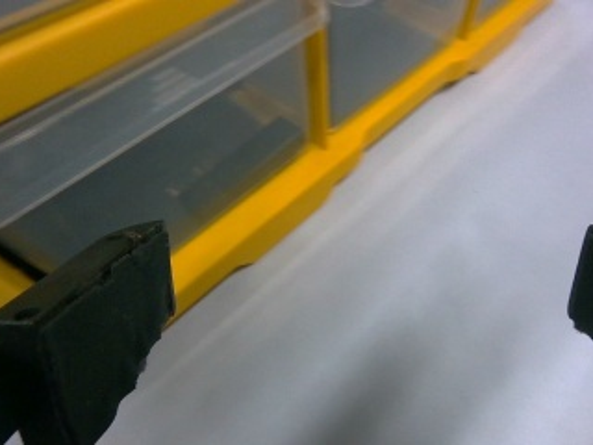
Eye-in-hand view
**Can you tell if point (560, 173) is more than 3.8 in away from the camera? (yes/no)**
yes

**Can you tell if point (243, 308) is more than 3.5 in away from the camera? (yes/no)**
yes

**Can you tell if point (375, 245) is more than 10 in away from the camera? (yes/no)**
no

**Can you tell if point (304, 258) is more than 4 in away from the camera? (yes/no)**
yes

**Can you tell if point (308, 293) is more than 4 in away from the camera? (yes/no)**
yes

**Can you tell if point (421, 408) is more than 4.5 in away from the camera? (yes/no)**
yes

